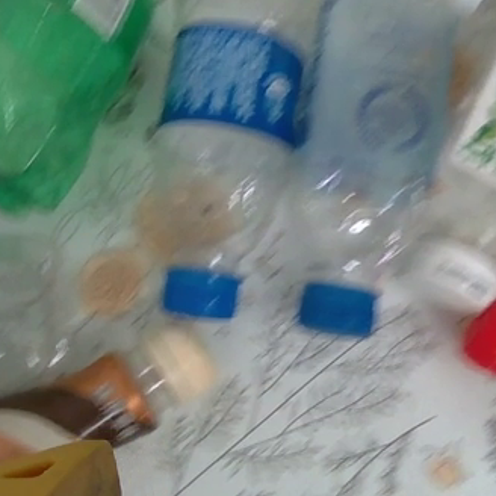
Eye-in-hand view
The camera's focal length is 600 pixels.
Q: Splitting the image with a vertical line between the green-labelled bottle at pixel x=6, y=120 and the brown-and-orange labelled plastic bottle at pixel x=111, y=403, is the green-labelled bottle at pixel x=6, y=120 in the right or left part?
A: Left.
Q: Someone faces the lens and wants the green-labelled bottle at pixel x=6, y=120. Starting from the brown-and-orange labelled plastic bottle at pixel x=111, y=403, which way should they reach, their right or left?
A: Right.
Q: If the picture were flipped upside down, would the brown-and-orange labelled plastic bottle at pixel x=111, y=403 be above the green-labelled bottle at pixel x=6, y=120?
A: Yes.
